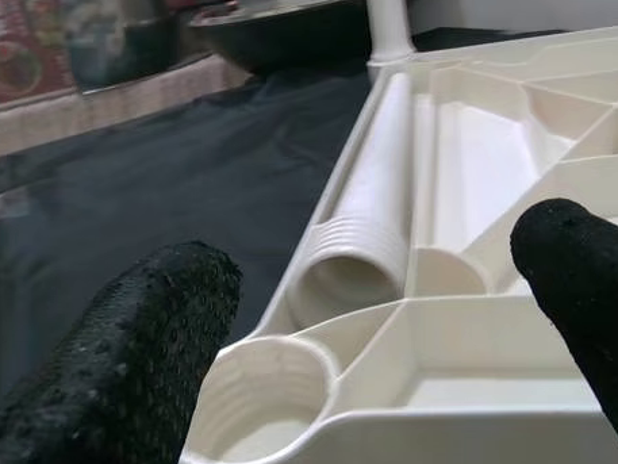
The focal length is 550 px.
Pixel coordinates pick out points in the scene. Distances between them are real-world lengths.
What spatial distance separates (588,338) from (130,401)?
65 mm

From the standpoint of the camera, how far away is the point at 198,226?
0.366 m

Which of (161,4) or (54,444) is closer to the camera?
(54,444)

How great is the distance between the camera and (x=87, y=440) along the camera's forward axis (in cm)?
6.0

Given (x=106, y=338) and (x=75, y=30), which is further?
(x=75, y=30)

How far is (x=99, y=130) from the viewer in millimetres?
670

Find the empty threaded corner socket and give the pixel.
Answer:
(252, 395)

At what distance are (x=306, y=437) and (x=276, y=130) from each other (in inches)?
16.33

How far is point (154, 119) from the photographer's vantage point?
652 mm

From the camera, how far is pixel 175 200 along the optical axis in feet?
1.363

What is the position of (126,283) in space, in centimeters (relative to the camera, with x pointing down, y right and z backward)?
(0.7, -2.5, -8.0)

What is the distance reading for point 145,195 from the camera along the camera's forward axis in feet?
1.430

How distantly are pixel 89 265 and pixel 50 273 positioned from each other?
2.4 centimetres

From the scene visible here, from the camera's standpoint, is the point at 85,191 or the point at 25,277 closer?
the point at 25,277

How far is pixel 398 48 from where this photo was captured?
533 mm

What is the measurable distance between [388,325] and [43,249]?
0.966 feet

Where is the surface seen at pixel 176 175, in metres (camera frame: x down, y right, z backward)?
(-0.047, -0.108, -0.464)

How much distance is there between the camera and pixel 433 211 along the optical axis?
0.898 ft
